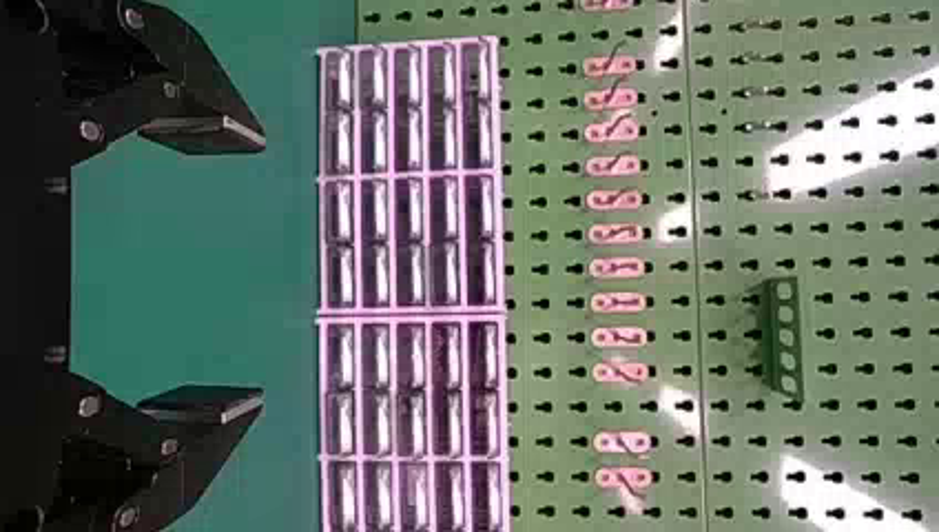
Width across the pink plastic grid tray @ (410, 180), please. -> 21.5 cm
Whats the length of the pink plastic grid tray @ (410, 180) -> 32.2 cm
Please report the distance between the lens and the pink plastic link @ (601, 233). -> 69.6 cm
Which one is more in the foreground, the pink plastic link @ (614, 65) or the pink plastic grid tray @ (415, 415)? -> the pink plastic grid tray
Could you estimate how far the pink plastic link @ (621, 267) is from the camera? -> 69.1 cm
